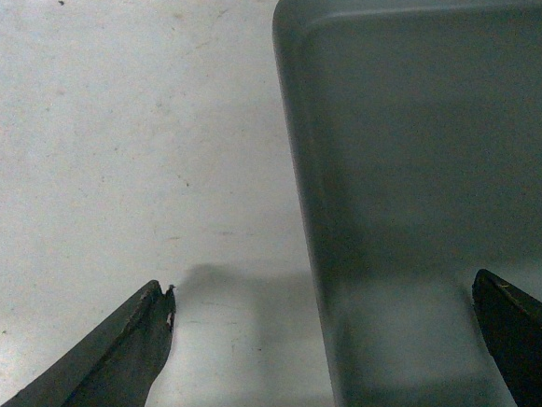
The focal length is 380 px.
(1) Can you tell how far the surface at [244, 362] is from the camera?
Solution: 4.0 in, roughly.
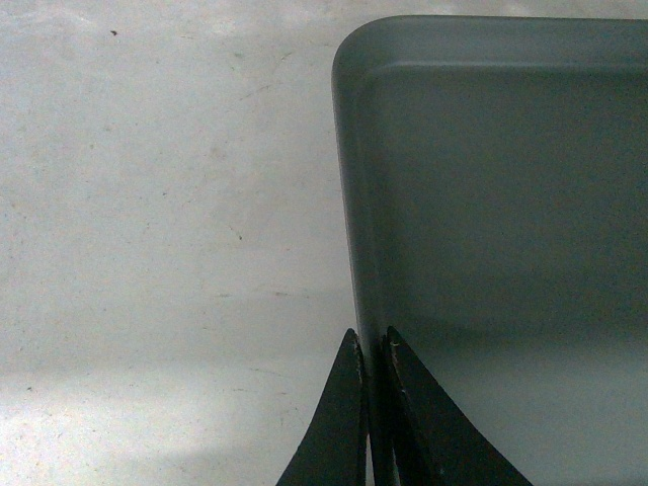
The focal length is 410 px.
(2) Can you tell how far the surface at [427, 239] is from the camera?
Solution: 4.8 in, roughly.
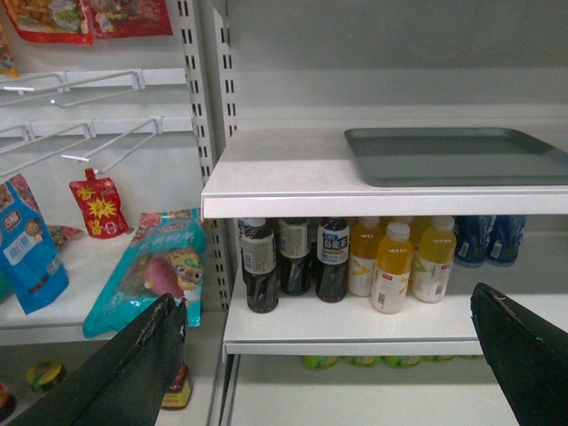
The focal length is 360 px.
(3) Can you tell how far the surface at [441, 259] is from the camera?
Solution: 26.8 in, roughly.
